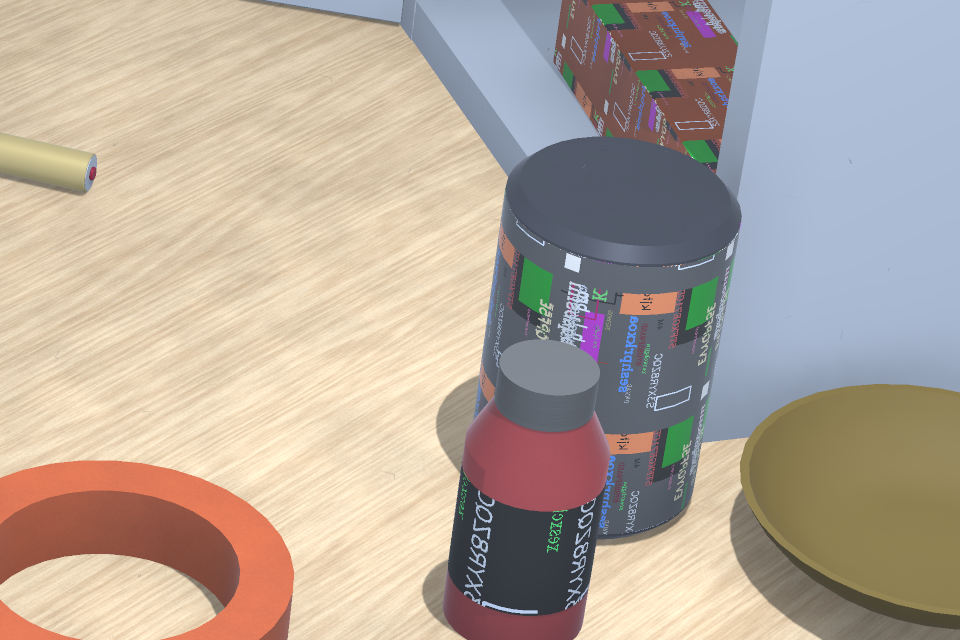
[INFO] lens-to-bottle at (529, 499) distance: 110.6cm.
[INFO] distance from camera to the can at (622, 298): 113.9cm.
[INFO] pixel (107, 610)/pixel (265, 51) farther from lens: Pixel (265, 51).
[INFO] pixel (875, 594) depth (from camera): 114.1cm.
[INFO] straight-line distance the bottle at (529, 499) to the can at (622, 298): 7.4cm.
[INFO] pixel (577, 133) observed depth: 137.9cm.
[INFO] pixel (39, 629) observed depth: 108.1cm.
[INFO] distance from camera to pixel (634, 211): 115.1cm.
